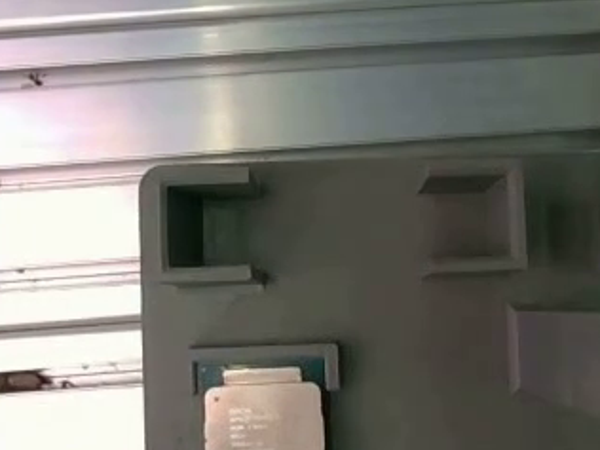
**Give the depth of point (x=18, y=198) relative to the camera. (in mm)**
Roughly 307 millimeters.

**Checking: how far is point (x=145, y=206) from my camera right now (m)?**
That's 0.299 meters.

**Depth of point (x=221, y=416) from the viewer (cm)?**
I'd estimate 27.3 centimeters.

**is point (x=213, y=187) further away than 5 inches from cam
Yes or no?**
yes

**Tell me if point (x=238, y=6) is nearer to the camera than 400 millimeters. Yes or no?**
yes

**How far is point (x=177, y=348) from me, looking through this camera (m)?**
Depth: 0.291 meters.

